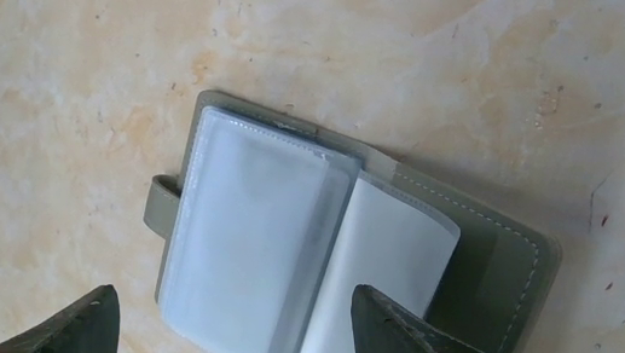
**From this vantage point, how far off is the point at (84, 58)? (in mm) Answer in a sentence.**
The camera depth at the point at (84, 58) is 265 mm.

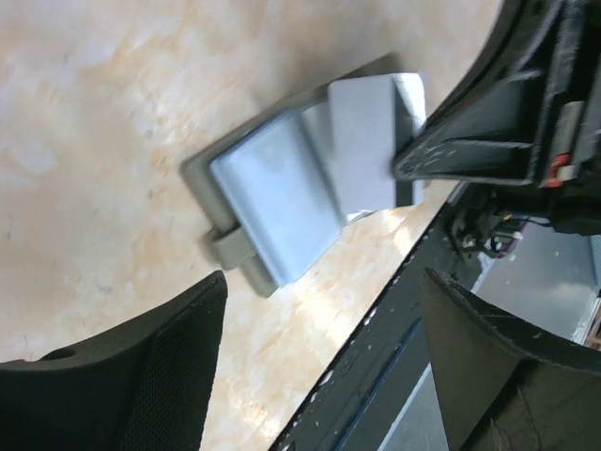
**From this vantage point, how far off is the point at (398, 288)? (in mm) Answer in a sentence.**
The camera depth at the point at (398, 288) is 371 mm.

